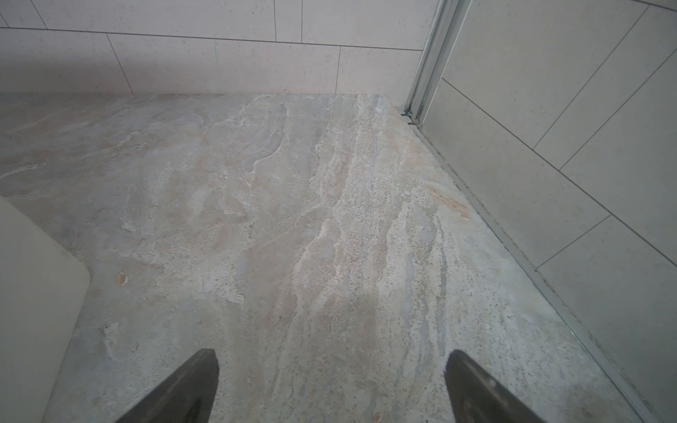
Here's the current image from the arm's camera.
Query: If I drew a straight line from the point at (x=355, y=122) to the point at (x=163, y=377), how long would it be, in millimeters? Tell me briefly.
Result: The straight-line distance between the point at (x=355, y=122) and the point at (x=163, y=377) is 352 millimeters.
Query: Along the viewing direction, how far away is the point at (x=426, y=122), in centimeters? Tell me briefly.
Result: The distance from the camera to the point at (x=426, y=122) is 42.1 centimeters.
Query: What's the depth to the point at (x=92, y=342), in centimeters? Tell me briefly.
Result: The camera sees the point at (x=92, y=342) at a depth of 15.1 centimeters.
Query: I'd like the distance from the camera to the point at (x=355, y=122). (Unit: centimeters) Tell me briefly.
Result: Along the camera's viewing axis, the point at (x=355, y=122) is 36.7 centimeters out.
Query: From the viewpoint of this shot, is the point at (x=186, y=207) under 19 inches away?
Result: Yes
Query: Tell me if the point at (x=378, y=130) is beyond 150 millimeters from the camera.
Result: Yes
